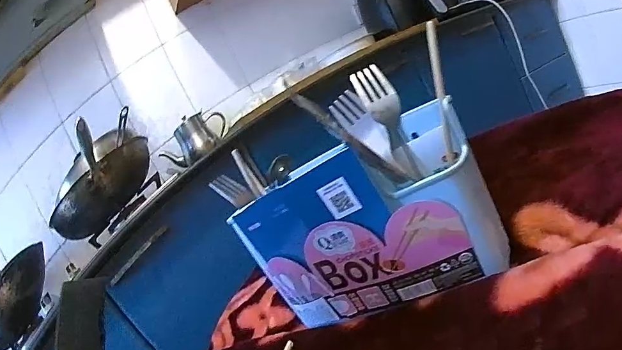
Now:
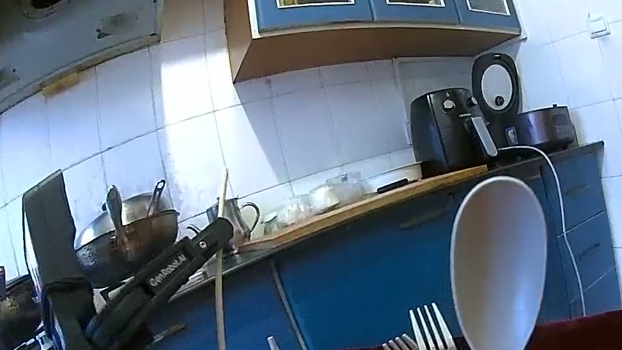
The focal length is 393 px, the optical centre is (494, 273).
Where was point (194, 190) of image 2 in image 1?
[158, 122]
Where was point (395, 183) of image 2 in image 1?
[349, 55]
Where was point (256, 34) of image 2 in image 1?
out of view
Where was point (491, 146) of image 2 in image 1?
[440, 4]
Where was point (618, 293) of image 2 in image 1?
hidden
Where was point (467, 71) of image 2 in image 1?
out of view
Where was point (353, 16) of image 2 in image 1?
out of view
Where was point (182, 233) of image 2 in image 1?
[155, 163]
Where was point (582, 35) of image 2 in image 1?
out of view
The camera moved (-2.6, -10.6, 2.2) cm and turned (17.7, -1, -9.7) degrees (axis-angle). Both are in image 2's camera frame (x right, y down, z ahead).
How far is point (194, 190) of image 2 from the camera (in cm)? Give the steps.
Match in image 1: (158, 122)
Lens distortion: too large to triangulate
Estimated depth ≈ 88.0 cm
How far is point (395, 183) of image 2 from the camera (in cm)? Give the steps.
Match in image 1: (349, 55)
Lens distortion: too large to triangulate
Estimated depth ≈ 108.0 cm
